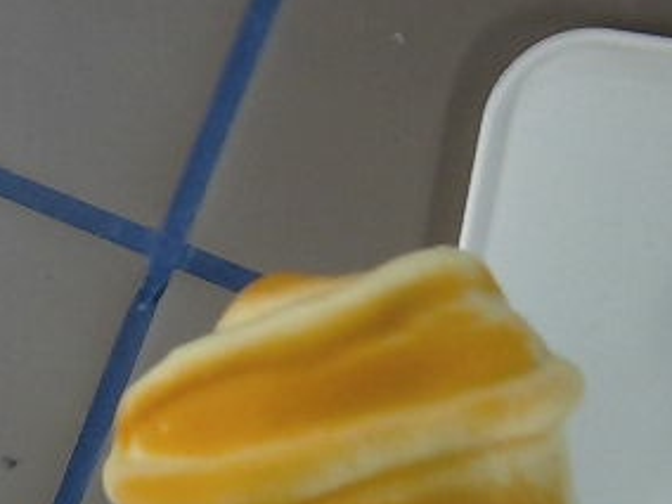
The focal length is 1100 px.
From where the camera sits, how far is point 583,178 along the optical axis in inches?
15.01

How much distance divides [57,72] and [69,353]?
100mm

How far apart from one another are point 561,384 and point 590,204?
9.52 inches

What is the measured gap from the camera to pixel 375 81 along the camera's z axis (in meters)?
0.38

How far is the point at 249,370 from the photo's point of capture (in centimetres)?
15.2

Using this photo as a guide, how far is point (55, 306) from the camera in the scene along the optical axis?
15.71 inches

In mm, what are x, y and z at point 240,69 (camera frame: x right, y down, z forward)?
(-32, -61, 378)

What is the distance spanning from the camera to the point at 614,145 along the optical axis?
0.38 m

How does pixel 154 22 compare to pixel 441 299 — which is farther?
pixel 154 22

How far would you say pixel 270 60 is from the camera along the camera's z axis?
37.7 centimetres

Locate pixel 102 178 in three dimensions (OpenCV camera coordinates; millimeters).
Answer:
(-81, -25, 388)

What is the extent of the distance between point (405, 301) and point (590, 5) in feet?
0.80

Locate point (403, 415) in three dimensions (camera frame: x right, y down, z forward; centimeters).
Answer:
(0.9, 2.2, 14.6)

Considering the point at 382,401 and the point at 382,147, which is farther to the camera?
the point at 382,147

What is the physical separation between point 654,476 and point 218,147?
0.654 feet

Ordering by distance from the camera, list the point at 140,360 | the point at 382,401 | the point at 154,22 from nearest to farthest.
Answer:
the point at 382,401
the point at 154,22
the point at 140,360

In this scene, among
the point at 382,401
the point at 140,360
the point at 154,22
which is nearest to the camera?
the point at 382,401

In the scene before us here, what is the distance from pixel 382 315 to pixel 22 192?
266 mm

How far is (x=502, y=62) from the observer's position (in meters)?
0.38

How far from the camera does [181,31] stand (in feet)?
1.24

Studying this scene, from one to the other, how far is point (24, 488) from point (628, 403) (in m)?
0.23

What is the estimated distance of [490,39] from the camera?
1.225ft
